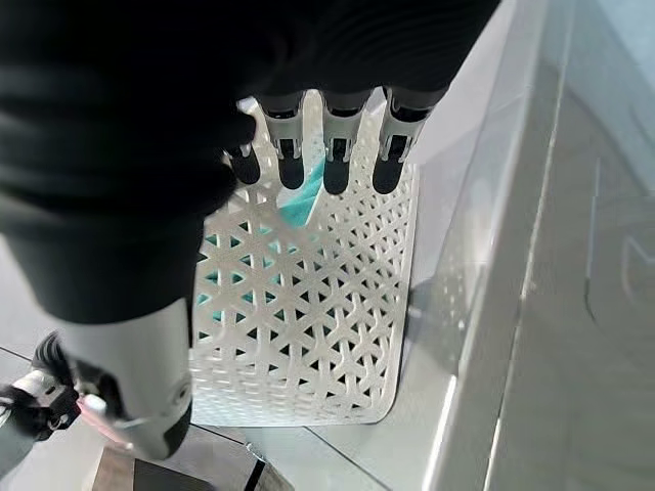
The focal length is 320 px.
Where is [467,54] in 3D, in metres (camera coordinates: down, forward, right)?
(-0.049, 0.077, 0.037)

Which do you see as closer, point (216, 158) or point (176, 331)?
point (216, 158)

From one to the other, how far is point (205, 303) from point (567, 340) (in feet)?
0.728

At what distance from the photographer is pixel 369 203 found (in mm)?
221

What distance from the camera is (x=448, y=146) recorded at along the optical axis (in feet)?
0.913

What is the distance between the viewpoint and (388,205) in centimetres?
23.3

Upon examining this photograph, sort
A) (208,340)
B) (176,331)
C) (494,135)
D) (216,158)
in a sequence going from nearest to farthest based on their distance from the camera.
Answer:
(216,158) → (176,331) → (208,340) → (494,135)

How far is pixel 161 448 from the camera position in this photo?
11.9cm

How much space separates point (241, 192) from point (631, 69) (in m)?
0.448

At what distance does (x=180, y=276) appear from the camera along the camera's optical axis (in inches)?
2.93

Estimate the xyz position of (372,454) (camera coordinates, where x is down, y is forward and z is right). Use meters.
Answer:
(0.109, 0.183, 0.034)

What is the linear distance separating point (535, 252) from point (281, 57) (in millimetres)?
206

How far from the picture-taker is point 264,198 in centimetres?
17.2

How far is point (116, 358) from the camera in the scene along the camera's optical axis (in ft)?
0.274

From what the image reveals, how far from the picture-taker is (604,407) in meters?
0.220

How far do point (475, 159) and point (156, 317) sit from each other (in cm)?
24.9

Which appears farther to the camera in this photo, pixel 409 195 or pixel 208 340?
pixel 409 195

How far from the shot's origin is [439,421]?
15.6 cm

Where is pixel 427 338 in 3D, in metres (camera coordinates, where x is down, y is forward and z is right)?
(0.044, 0.186, 0.066)

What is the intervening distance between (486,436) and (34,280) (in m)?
0.192

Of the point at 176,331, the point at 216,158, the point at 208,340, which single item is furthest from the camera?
the point at 208,340

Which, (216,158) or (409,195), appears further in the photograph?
(409,195)

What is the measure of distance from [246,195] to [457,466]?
166 millimetres
